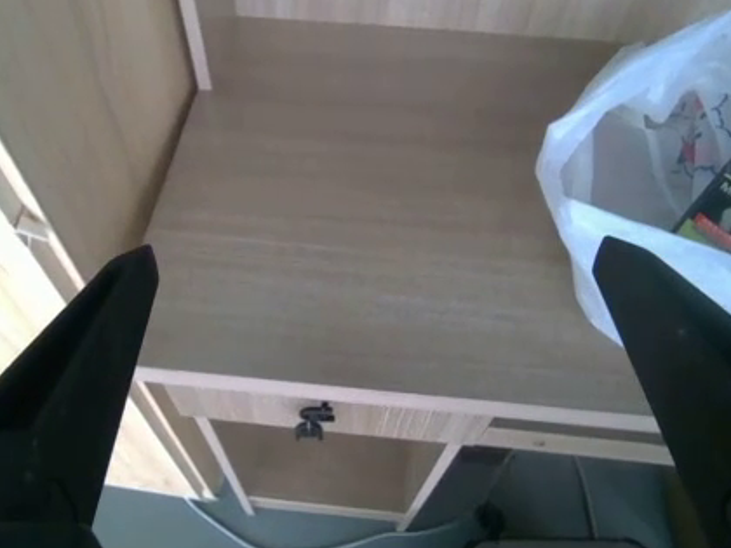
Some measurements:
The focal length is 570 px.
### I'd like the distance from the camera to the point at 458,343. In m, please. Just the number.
0.462

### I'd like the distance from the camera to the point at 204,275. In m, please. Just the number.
0.478

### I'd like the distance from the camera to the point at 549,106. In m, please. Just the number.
0.643

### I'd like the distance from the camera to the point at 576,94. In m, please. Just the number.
0.659

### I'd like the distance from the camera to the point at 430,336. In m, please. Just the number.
0.463

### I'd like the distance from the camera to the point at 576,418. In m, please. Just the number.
0.448

